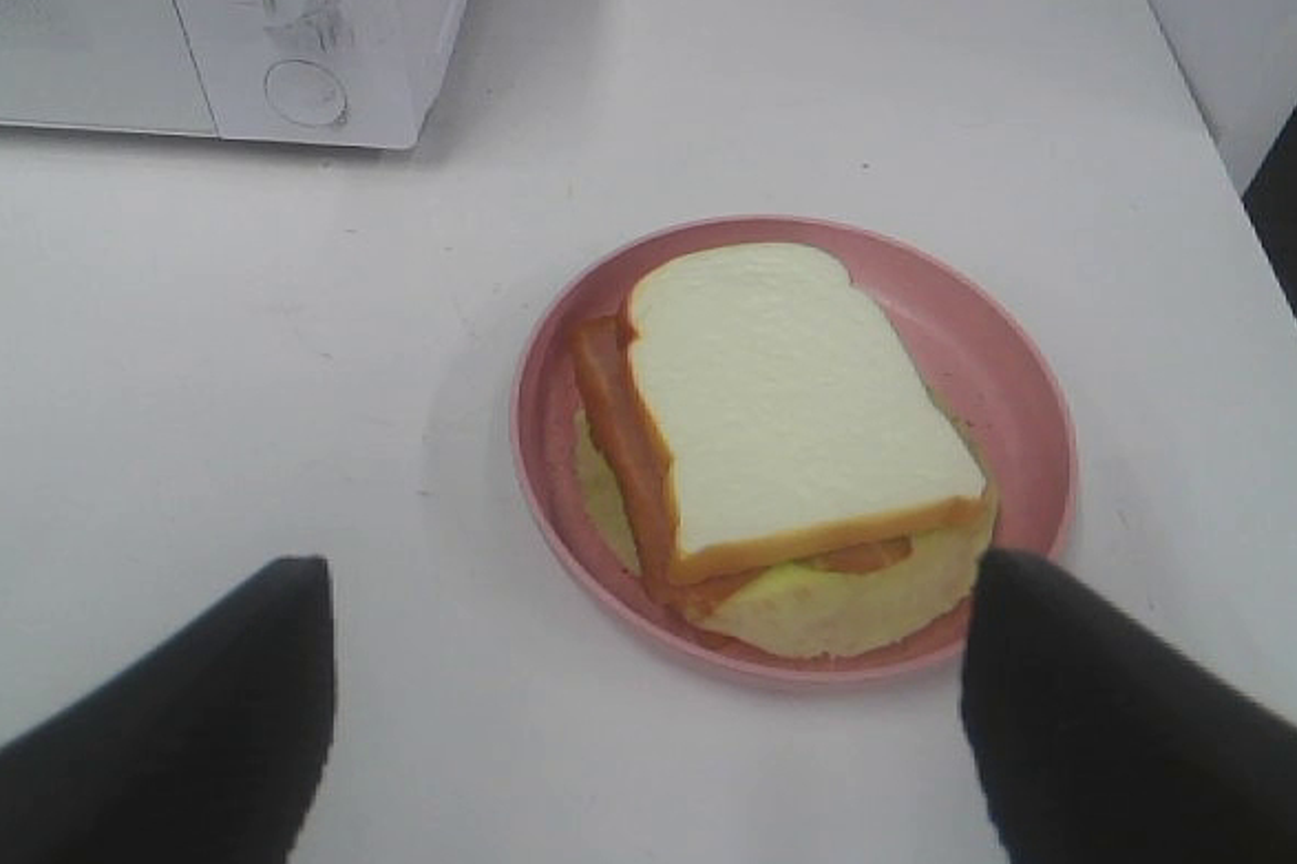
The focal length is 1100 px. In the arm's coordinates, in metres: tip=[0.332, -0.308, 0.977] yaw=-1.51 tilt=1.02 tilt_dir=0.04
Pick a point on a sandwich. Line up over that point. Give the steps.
Sandwich: pixel (800, 500)
Going straight down, the gripper lands: below the picture
Offset right in the picture ≈ 0.060 m
Offset up in the picture ≈ 0.131 m
Picture right, in the arm's axes = (cos(yaw), sin(yaw)) = (cos(-1.51), sin(-1.51)) = (0.061, -0.998)
Picture up, in the arm's axes = (-sin(yaw), cos(yaw)) = (0.998, 0.061)
Move = offset right * picture right + offset up * picture up = 0.060 * (0.061, -0.998) + 0.131 * (0.998, 0.061) = (0.134, -0.052) m
Goal = tip + move = (0.332, -0.308) + (0.134, -0.052) = (0.466, -0.360) m
Length of the move = sqrt(0.134^2 + (-0.052)^2) = 0.144 m
Lined up before the move (within 0.02 m)? 0.144 >= 0.02, so no
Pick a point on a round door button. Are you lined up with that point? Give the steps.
Round door button: pixel (306, 91)
Going straight down, the gripper lands: below the picture
Offset right in the picture ≈ -0.139 m
Offset up in the picture ≈ 0.345 m
Picture right, in the arm's axes = (cos(yaw), sin(yaw)) = (cos(-1.51), sin(-1.51)) = (0.061, -0.998)
Picture up, in the arm's axes = (-sin(yaw), cos(yaw)) = (0.998, 0.061)
Move = offset right * picture right + offset up * picture up = -0.139 * (0.061, -0.998) + 0.345 * (0.998, 0.061) = (0.336, 0.160) m
Goal = tip + move = (0.332, -0.308) + (0.336, 0.160) = (0.668, -0.148) m
Length of the move = sqrt(0.336^2 + 0.160^2) = 0.372 m
Lined up (within 0.02 m)? 0.372 >= 0.02, so no
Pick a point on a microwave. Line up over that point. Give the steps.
Microwave: pixel (277, 1)
Going straight down, the gripper lands: below the picture
Offset right in the picture ≈ -0.138 m
Offset up in the picture ≈ 0.333 m
Picture right, in the arm's axes = (cos(yaw), sin(yaw)) = (cos(-1.51), sin(-1.51)) = (0.061, -0.998)
Picture up, in the arm's axes = (-sin(yaw), cos(yaw)) = (0.998, 0.061)
Move = offset right * picture right + offset up * picture up = -0.138 * (0.061, -0.998) + 0.333 * (0.998, 0.061) = (0.324, 0.158) m
Goal = tip + move = (0.332, -0.308) + (0.324, 0.158) = (0.656, -0.150) m
Length of the move = sqrt(0.324^2 + 0.158^2) = 0.360 m
Lined up before the move (within 0.02 m)? 0.360 >= 0.02, so no
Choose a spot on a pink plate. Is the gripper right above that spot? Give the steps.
Pink plate: pixel (973, 354)
Going straight down, the gripper lands: below the picture
Offset right in the picture ≈ 0.145 m
Offset up in the picture ≈ 0.221 m
Picture right, in the arm's axes = (cos(yaw), sin(yaw)) = (cos(-1.51), sin(-1.51)) = (0.061, -0.998)
Picture up, in the arm's axes = (-sin(yaw), cos(yaw)) = (0.998, 0.061)
Move = offset right * picture right + offset up * picture up = 0.145 * (0.061, -0.998) + 0.221 * (0.998, 0.061) = (0.229, -0.131) m
Goal = tip + move = (0.332, -0.308) + (0.229, -0.131) = (0.561, -0.439) m
Length of the move = sqrt(0.229^2 + (-0.131)^2) = 0.264 m
Lined up (within 0.02 m)? 0.264 >= 0.02, so no
